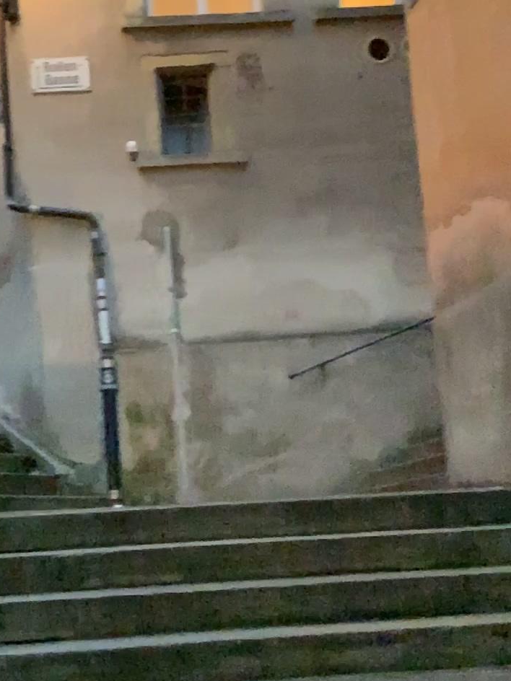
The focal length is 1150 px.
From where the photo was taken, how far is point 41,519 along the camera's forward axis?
482cm

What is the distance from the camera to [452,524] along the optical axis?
4.86 metres

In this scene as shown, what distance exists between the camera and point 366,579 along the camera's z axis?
4441 mm

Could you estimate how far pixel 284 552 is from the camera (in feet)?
15.3

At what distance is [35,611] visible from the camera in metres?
4.21

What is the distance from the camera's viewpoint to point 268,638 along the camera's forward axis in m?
4.03
